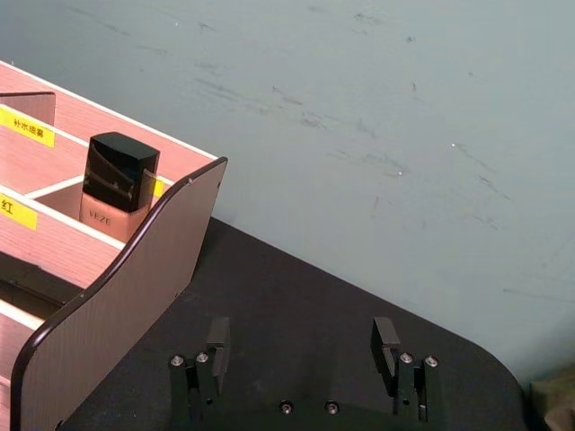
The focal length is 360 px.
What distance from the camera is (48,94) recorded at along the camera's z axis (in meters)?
0.30

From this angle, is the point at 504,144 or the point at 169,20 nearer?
the point at 504,144

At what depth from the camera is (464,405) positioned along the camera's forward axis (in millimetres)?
346

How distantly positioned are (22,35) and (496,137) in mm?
616

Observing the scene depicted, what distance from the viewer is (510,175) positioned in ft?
1.24

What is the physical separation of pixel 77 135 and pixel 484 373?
48.9cm

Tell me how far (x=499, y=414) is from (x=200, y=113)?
1.551 feet

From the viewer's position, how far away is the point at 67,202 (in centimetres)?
25.6

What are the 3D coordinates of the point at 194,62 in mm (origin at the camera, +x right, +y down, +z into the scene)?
(-110, -187, 428)

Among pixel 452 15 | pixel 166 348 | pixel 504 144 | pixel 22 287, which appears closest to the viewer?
pixel 22 287

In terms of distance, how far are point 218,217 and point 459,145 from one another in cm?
31.5

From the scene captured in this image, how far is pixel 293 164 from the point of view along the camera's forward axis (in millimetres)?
440

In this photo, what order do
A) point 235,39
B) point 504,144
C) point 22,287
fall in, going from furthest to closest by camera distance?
point 235,39 → point 504,144 → point 22,287

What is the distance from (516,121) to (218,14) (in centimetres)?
34.3

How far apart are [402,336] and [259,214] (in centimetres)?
23.1

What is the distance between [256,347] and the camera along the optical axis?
31.3 centimetres

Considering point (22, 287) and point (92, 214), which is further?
point (92, 214)

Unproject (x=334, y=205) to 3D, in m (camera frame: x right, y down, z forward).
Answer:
(0.062, -0.013, 0.444)

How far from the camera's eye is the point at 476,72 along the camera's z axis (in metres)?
0.35

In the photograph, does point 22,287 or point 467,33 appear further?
point 467,33

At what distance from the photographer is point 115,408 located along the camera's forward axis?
0.747 ft

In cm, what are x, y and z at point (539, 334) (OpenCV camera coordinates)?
(31.4, 14.7, 43.3)

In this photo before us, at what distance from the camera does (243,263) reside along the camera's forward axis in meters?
0.41
